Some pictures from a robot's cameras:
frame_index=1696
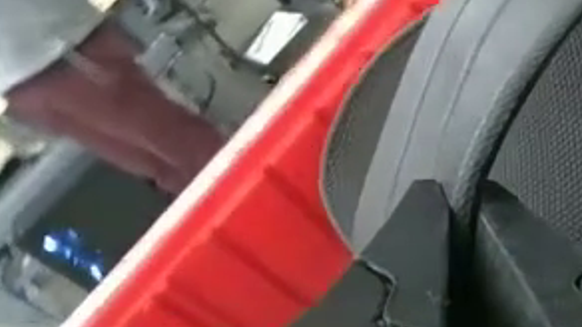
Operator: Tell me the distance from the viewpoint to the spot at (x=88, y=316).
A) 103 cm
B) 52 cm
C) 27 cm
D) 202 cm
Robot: C)
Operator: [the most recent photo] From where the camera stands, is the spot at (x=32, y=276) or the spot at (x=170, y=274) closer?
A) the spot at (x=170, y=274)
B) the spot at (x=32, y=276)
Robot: A)
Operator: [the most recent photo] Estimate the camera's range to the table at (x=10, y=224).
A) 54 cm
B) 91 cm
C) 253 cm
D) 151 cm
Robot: C)
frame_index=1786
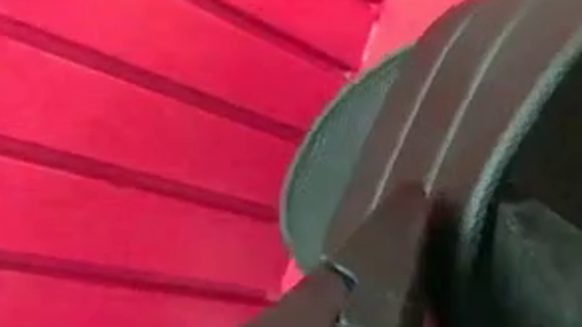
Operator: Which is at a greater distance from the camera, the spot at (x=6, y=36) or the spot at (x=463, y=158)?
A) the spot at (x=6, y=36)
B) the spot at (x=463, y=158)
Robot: A)
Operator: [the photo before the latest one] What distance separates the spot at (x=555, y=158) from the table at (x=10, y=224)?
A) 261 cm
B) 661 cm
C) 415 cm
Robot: A)
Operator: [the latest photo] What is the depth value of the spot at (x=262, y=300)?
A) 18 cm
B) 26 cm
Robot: B)
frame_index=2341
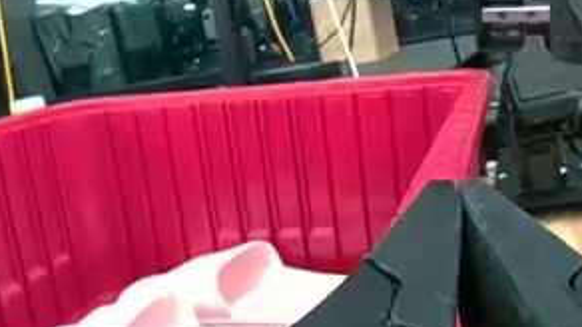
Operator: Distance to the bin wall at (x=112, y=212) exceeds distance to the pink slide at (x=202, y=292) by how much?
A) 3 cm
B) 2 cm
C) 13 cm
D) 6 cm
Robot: C)
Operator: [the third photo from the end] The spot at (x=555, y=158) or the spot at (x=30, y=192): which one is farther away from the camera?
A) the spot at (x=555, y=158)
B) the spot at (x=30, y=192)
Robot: B)
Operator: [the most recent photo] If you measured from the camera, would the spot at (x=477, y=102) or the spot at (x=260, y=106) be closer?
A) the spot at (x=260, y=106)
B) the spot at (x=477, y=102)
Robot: B)
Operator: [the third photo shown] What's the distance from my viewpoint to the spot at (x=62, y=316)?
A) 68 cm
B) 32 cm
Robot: A)
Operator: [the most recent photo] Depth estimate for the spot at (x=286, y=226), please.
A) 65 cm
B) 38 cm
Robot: A)
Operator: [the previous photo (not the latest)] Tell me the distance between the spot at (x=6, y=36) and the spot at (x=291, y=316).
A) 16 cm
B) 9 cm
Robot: A)
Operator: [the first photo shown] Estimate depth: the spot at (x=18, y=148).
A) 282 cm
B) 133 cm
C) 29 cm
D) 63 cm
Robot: A)
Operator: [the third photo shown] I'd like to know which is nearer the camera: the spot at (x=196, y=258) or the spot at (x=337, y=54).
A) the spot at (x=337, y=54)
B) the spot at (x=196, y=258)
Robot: B)
